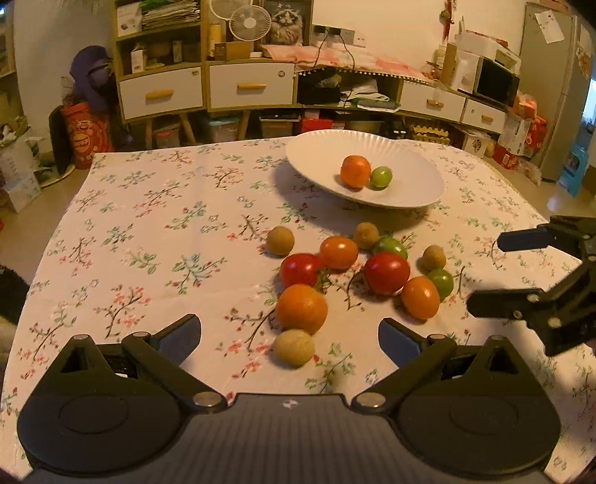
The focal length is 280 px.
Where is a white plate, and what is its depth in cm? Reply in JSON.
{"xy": [315, 153], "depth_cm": 36.3}
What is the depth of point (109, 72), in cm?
80.8
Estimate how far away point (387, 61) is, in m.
1.082
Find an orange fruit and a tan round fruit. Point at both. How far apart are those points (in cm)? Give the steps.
Orange fruit: at (301, 308), depth ~ 18.5 cm
Tan round fruit: at (292, 347), depth ~ 17.5 cm
Difference in the image plane ~ 2.5 cm
Depth difference = 18.5 - 17.5 = 1.0 cm
Straight-line distance = sqrt(difference in the image plane**2 + depth difference**2) = sqrt(2.5**2 + 1.0**2) = 2.7 cm
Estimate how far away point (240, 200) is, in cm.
31.5
